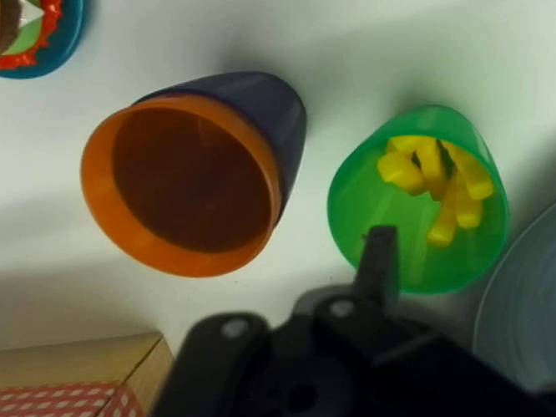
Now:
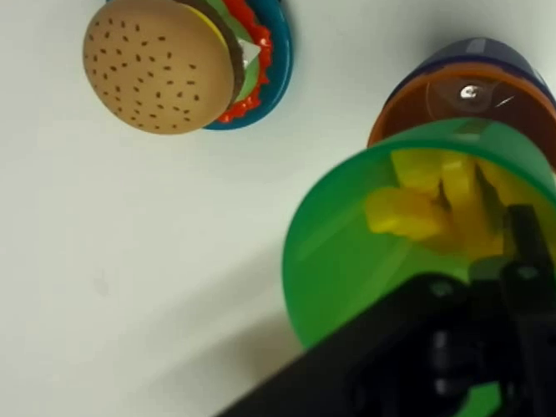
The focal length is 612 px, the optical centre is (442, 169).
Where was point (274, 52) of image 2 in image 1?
[62, 19]
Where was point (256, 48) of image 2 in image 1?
[39, 11]
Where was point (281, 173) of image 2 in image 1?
[48, 135]
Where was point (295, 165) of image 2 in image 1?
[64, 131]
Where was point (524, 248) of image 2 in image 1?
on the gripper
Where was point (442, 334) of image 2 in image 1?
on the gripper
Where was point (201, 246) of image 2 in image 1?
out of view
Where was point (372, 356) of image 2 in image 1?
on the gripper
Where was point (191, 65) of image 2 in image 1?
out of view
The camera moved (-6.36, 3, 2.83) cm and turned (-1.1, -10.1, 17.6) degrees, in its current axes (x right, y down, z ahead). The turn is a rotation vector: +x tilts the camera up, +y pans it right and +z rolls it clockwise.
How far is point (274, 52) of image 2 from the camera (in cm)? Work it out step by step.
Same point in image 1: (62, 19)
Lens distortion: small
Without the rotation = (62, 19) rotated by (1.1, 10.1, -17.6) degrees = (170, 117)
Parallax in x = 170 - 274 = -104 px
Pixels from centre = 170 - 442 = -272 px
Depth = (focal length × move right - pixels from centre × move ahead) / parallax = (612 × (-6.36) - (-272) × 2.83) / (-104) = (-3892.32 - (-769.76)) / (-104) = -3122.56 / (-104) = 30.0 cm
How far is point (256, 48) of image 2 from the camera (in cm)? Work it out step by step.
Same point in image 1: (39, 11)
Lens distortion: small
Without the rotation = (39, 11) rotated by (1.1, 10.1, -17.6) degrees = (150, 116)
Parallax in x = 150 - 256 = -106 px
Pixels from centre = 150 - 442 = -292 px
Depth = (focal length × move right - pixels from centre × move ahead) / parallax = (612 × (-6.36) - (-292) × 2.83) / (-106) = (-3892.32 - (-826.36)) / (-106) = -3065.96 / (-106) = 28.9 cm
